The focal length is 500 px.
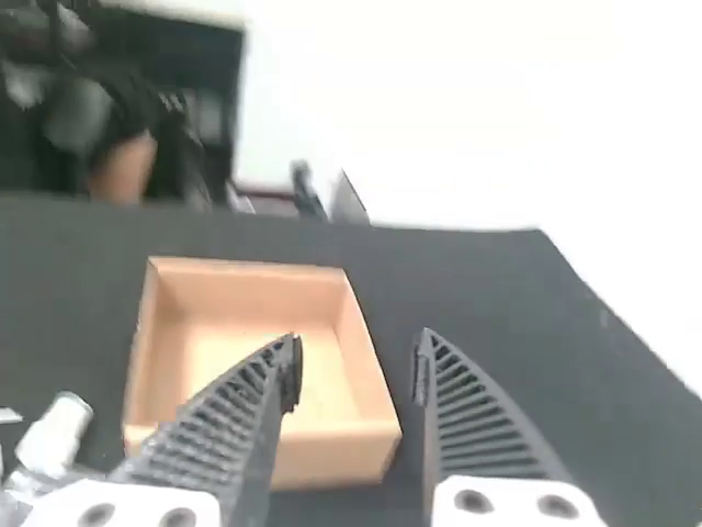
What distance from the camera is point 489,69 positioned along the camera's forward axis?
0.80 metres

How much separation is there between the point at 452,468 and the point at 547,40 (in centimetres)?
73.0

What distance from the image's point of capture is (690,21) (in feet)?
1.63

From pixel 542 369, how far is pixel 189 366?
0.930 ft

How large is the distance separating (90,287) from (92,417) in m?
0.12

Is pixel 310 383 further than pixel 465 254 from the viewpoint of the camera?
No

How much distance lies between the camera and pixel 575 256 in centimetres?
60.6

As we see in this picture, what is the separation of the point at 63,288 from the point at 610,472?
42.2 centimetres

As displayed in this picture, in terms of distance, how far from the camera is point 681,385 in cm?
44.5

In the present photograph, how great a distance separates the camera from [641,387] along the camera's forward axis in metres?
0.43

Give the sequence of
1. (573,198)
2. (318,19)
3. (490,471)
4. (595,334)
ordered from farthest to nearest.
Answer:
(318,19) > (573,198) > (595,334) > (490,471)

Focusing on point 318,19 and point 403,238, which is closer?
point 403,238

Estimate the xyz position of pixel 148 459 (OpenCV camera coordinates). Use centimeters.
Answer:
(-3.4, 3.5, 8.6)

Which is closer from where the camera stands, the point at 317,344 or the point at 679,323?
the point at 317,344

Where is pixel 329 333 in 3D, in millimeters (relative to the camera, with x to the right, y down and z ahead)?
(-12, 60, 392)

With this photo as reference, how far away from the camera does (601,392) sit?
415mm

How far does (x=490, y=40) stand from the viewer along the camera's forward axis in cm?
79.3

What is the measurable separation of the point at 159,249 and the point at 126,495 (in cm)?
37.5

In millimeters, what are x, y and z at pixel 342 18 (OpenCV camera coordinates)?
(-5, -610, 1279)

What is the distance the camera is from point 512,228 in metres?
0.59

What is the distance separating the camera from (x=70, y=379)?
32.1 centimetres

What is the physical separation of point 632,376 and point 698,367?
0.09 m

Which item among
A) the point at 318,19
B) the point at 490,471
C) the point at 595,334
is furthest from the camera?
the point at 318,19
